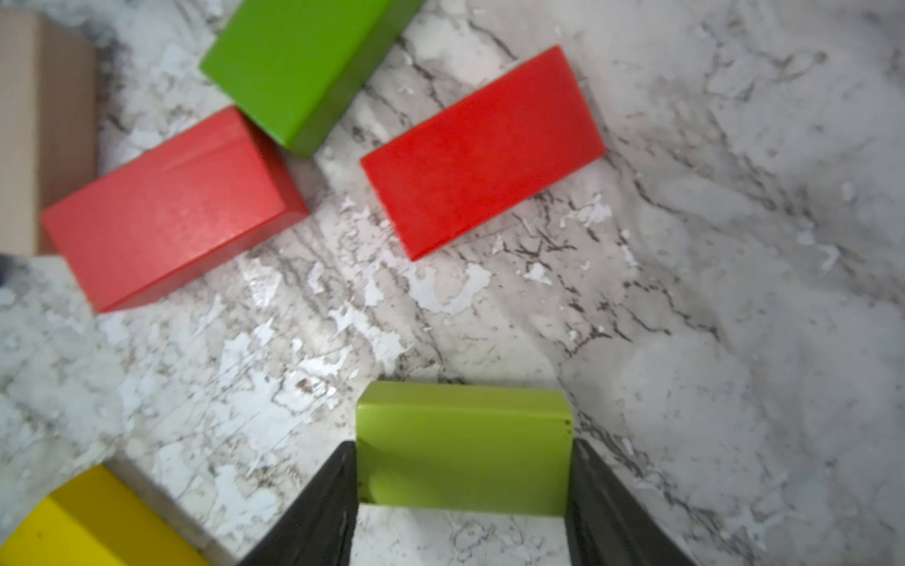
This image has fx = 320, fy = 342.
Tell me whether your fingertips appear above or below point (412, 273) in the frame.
below
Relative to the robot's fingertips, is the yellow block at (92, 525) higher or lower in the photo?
lower
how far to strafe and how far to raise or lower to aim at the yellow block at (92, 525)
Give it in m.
left: 0.110 m and down: 0.017 m
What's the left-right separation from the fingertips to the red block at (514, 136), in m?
right: 0.015 m
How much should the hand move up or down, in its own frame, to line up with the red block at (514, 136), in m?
up: 0.082 m
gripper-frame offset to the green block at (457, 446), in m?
right: 0.000 m, up: 0.010 m and back: 0.003 m
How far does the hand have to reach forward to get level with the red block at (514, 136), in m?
about 0.030 m
